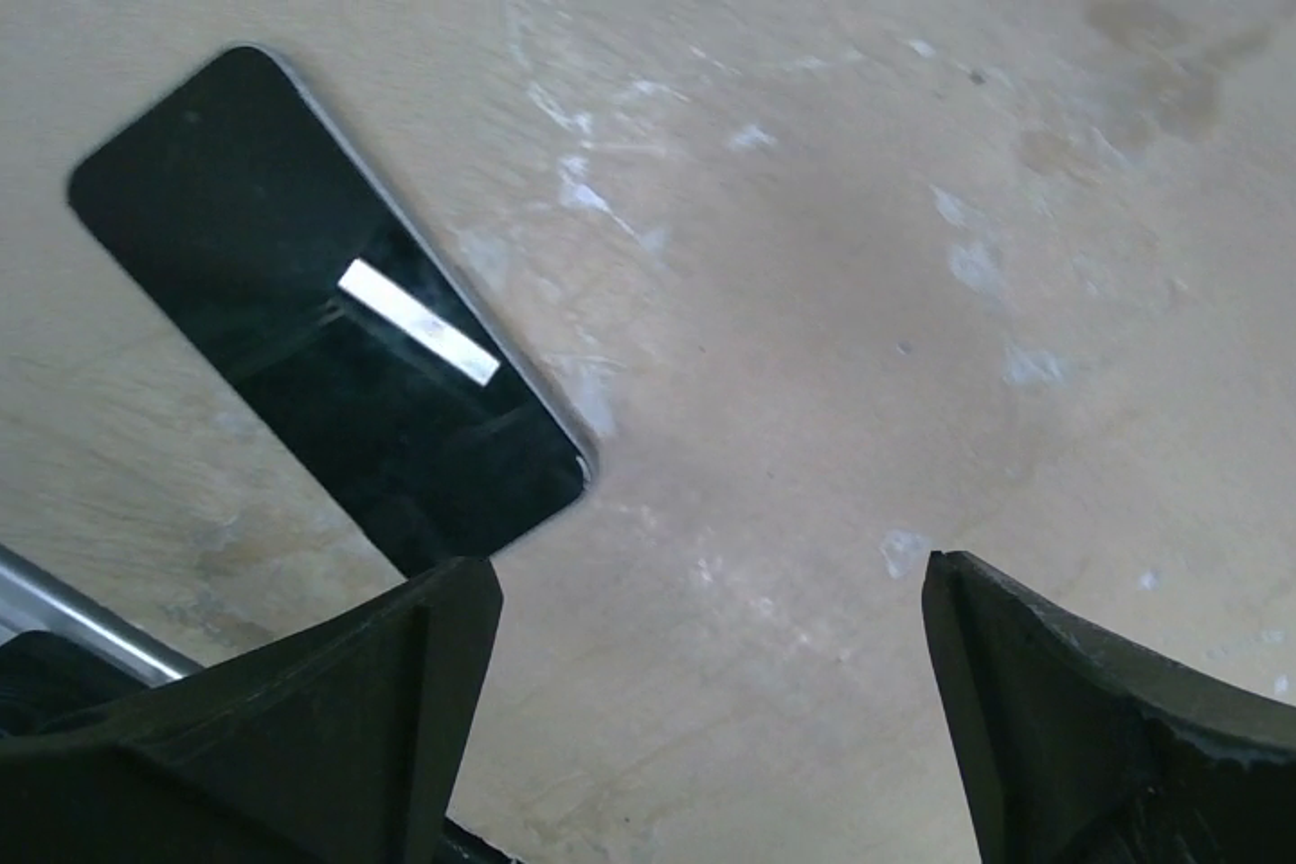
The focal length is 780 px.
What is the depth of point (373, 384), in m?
0.222
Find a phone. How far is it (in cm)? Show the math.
Pixel: (229, 198)
Edge pixels: (154, 104), (510, 543)
Size in the image = √((510 − 154)² + (543 − 104)²) = 565 px
Real size ≈ 14.9 cm
Depth = focal length × real size / size in the image = 780 × 14.9 / 565 = 20.6 cm
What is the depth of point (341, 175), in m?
0.205
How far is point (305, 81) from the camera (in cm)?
20.1
